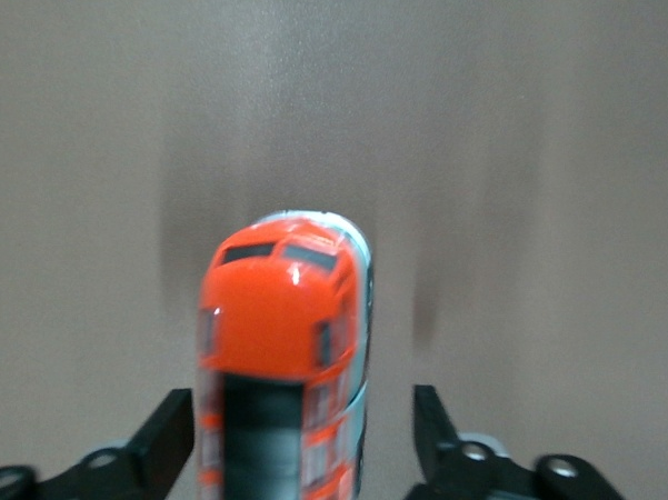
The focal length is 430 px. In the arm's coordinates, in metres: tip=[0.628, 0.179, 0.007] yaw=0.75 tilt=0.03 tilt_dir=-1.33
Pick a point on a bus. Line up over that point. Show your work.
Bus: pixel (279, 345)
Spot straight below the gripper: (305, 400)
Error right in the image ~ -0.003 m
Error up in the image ~ 0.037 m
Image right, in the arm's axes = (cos(yaw), sin(yaw)) = (cos(0.75), sin(0.75)) = (0.732, 0.682)
Image up, in the arm's axes = (-sin(yaw), cos(yaw)) = (-0.682, 0.732)
Move = error right * image right + error up * image up = -0.003 * (0.732, 0.682) + 0.037 * (-0.682, 0.732) = (-0.027, 0.025) m
Target = tip + move = (0.628, 0.179) + (-0.027, 0.025) = (0.601, 0.204) m
Distance to move = sqrt((-0.027)**2 + 0.025**2) = 0.037 m
Lined up already (within 0.02 m)? 0.037 >= 0.02, so no
